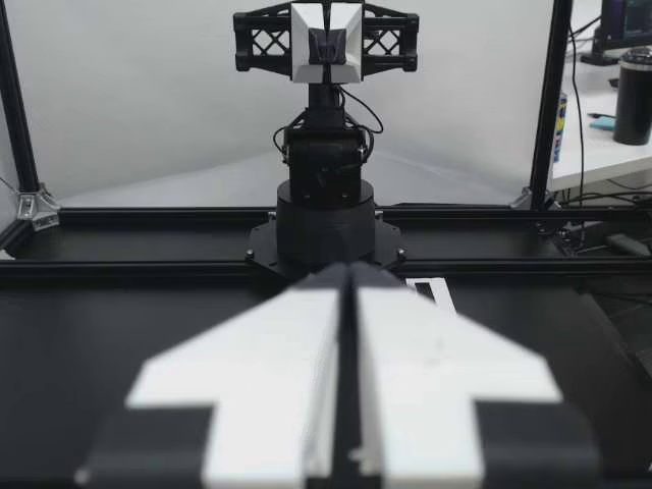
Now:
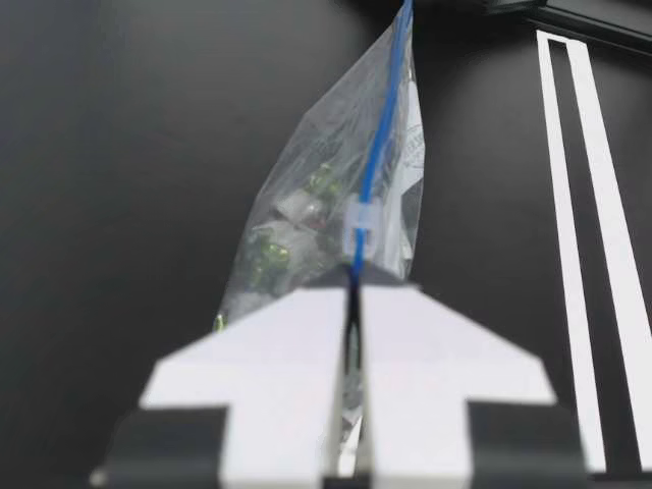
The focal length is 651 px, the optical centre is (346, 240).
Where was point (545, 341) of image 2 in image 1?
out of view
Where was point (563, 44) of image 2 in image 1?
[427, 283]
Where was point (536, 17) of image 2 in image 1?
[403, 270]
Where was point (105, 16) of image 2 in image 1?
[88, 369]
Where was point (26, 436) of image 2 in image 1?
out of view
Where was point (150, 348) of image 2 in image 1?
out of view
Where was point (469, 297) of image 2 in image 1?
out of view
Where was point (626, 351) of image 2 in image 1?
out of view
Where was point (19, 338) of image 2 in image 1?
out of view
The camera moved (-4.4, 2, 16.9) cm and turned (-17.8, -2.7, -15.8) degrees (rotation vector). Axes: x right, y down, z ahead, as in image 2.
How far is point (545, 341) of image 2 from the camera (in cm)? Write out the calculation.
Same point in image 1: out of view, so can't triangulate
Depth by eye ≈ 32.3 cm
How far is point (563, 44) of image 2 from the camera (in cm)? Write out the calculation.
Same point in image 1: (427, 283)
Lens distortion: small
Corrected for the turn = (427, 283) rotated by (17.8, 2.7, 15.8) degrees = (474, 106)
Parallax in x = 474 − 563 = -89 px
Pixels from centre = 474 − 346 = 128 px
Depth = (focal length × move right − pixels from centre × move ahead) / parallax = (651 × (-4.4) − 128 × 16.9) / (-89) = (-2864.4 − 2163.2) / (-89) = -5027.6 / (-89) = 56.5 cm
